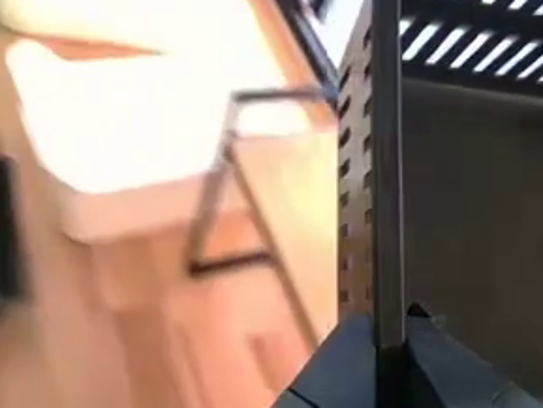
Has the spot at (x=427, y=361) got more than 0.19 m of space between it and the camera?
no

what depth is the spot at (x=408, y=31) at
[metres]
0.179 m

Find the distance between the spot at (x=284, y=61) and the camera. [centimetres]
68.7 cm

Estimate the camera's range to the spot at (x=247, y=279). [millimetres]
507 mm

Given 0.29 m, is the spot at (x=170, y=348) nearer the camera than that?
no

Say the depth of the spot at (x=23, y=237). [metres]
0.466 m

